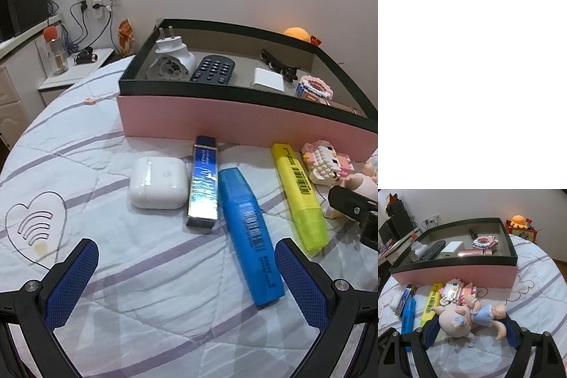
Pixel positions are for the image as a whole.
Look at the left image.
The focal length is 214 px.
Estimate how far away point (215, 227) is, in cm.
14.5
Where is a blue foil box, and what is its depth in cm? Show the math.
Position in the image: (203, 182)
Edge pixels: (190, 181), (218, 183)
Size in the image = √((218 − 190)² + (183 − 181)²) = 28 px
True size ≈ 2.0 cm
Depth = focal length × true size ÷ size in the image = 214 × 2.0 ÷ 28 = 15.3 cm
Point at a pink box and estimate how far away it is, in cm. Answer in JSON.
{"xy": [242, 123], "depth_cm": 17.4}
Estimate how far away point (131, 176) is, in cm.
15.2
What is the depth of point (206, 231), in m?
0.14
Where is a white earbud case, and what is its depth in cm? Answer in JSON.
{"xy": [157, 182], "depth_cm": 14.7}
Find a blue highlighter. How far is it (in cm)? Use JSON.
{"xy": [248, 231], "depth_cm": 13.2}
